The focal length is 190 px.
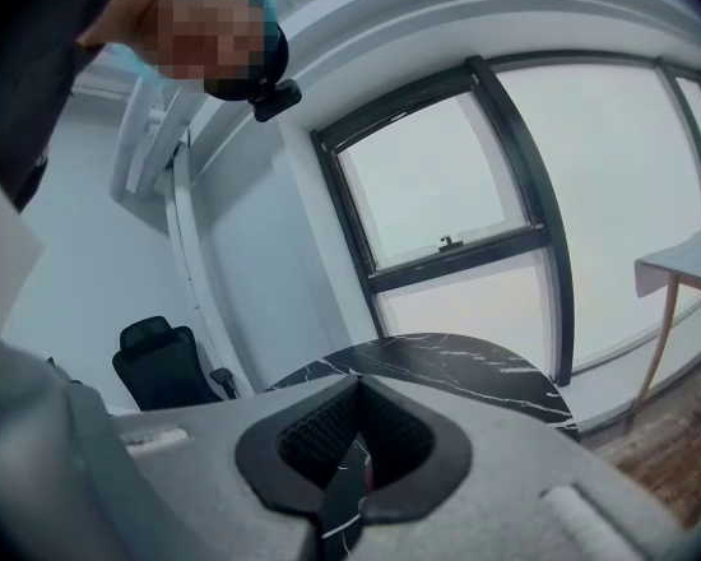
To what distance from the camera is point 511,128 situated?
517 mm

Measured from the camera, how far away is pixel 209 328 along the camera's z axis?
838 mm

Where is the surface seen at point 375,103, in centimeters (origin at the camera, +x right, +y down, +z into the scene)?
(11.4, -88.1, 75.3)

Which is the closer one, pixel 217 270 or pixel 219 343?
pixel 219 343

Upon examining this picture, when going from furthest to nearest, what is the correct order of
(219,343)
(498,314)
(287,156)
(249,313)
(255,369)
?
(255,369) → (249,313) → (219,343) → (498,314) → (287,156)

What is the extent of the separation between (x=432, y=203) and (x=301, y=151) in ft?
2.171

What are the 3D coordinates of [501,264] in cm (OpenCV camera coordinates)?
(68.4, -7.1, 73.2)

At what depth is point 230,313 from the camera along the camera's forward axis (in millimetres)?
1098

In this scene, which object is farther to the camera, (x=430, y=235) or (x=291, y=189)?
(x=430, y=235)

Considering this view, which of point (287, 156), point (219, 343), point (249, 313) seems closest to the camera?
point (287, 156)

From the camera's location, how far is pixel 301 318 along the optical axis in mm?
832

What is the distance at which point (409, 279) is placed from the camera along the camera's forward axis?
2.912 feet

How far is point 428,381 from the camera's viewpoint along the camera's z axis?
0.386 m

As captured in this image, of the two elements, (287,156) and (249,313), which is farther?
(249,313)

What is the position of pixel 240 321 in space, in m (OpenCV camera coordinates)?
(-0.662, 0.248, 1.065)

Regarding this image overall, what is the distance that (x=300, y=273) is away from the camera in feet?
2.576

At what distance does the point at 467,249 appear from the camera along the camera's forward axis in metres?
0.759

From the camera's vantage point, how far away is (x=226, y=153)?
0.877 metres

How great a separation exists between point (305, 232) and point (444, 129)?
808mm

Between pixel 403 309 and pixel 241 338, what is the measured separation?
38.93 inches

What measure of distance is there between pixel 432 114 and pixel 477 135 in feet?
0.781

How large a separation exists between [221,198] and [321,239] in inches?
28.60

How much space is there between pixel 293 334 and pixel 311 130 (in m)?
1.066
